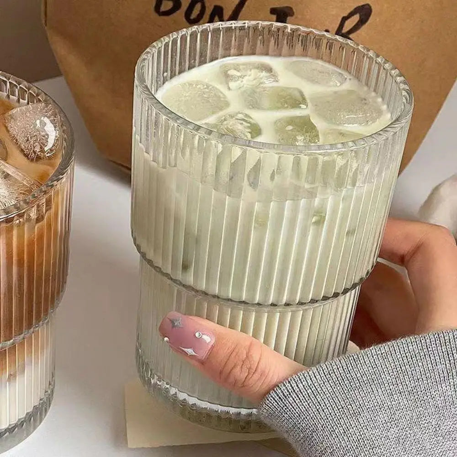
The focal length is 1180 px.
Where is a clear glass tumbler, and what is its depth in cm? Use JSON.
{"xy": [255, 216], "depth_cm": 32.9}
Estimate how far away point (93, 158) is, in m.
0.501
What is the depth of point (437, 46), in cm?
43.7
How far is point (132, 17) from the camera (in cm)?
42.5
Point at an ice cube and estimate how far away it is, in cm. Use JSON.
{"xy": [347, 108], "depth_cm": 35.5}
